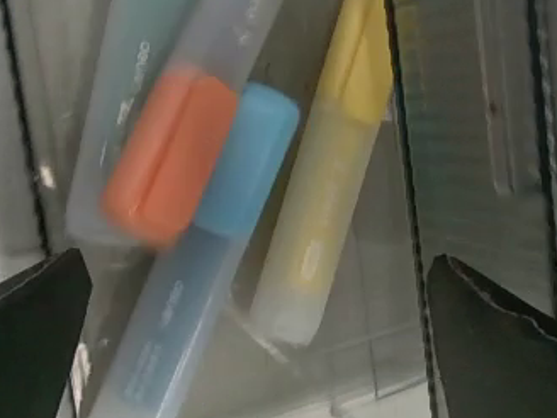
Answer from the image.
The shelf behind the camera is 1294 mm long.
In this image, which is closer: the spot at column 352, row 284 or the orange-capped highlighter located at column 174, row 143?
The orange-capped highlighter located at column 174, row 143.

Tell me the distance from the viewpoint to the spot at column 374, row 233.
23.9 centimeters.

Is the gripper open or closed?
The gripper is open.

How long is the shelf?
1294 mm

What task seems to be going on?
The gripper seems to be reaching for highlighters in a clear container.

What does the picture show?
Several capped highlighters with translucent barrels lie in a clear container, with dark gripper fingers at the left and right edges.

